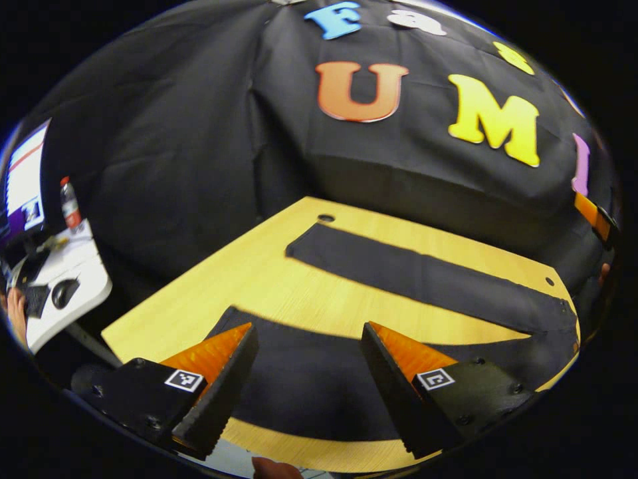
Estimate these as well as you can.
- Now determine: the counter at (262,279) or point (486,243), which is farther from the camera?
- Point (486,243).
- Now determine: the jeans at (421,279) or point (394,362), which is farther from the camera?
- The jeans at (421,279).
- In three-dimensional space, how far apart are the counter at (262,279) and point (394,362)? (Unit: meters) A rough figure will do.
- 0.30 m or so.
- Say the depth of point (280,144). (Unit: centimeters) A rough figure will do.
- Roughly 72 cm.
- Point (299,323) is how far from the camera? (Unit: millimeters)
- The camera is 272 mm from point (299,323).
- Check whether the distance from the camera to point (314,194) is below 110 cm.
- Yes.
